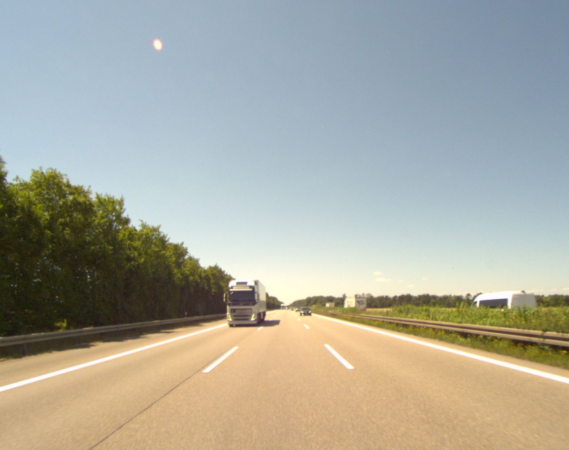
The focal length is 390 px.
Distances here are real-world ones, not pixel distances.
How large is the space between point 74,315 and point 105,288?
18.7 ft

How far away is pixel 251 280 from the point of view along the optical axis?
33347 mm

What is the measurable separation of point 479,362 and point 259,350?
7.60 meters

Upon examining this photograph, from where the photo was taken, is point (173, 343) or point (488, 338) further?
point (173, 343)

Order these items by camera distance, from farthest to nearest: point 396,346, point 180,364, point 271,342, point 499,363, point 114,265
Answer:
point 114,265
point 271,342
point 396,346
point 180,364
point 499,363

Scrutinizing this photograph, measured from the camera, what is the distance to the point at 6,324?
16755 millimetres

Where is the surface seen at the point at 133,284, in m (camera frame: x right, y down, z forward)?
(-12.11, 4.79, 30.60)

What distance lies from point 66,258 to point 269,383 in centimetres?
1841

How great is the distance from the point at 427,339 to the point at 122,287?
2221 centimetres

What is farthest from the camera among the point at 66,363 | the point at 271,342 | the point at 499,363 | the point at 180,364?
the point at 271,342

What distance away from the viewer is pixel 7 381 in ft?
29.0

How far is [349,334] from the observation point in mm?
20460

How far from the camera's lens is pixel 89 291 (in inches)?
949

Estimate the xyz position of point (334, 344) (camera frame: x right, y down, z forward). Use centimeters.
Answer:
(209, 494, 1545)

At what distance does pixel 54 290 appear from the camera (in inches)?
812

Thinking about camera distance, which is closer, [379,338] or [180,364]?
[180,364]

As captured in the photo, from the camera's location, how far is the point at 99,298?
25495 millimetres

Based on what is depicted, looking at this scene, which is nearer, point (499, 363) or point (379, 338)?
point (499, 363)

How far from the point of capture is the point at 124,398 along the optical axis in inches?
264

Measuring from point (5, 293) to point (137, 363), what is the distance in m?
9.35

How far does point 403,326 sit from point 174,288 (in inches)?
1096

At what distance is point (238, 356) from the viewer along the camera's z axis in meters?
12.5

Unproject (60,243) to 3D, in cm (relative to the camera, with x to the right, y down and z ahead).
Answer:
(-1213, 109, 2105)
